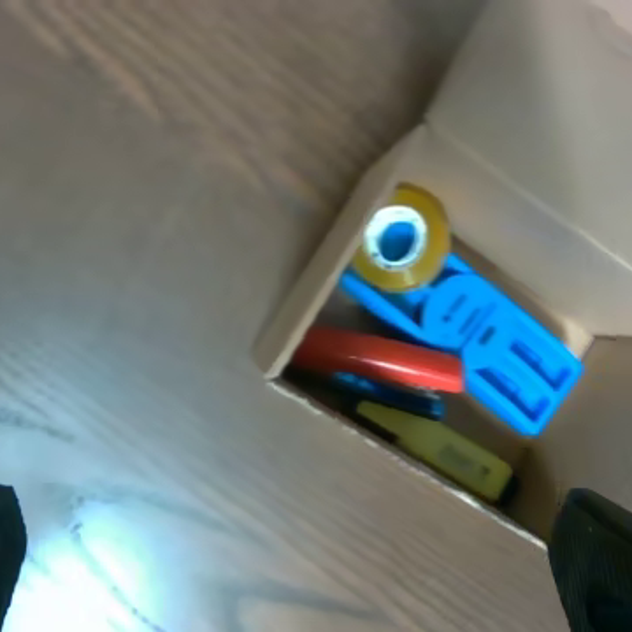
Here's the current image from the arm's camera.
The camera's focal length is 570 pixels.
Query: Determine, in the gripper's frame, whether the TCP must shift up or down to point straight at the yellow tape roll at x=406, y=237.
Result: down
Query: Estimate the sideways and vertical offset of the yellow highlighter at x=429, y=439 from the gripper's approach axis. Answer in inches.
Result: right by 3.4 in, then down by 5.6 in
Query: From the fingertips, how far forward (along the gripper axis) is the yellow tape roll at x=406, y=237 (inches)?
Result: roughly 9.0 in
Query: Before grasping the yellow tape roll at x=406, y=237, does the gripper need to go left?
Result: no
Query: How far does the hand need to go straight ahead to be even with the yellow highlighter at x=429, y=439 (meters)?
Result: roughly 0.202 m
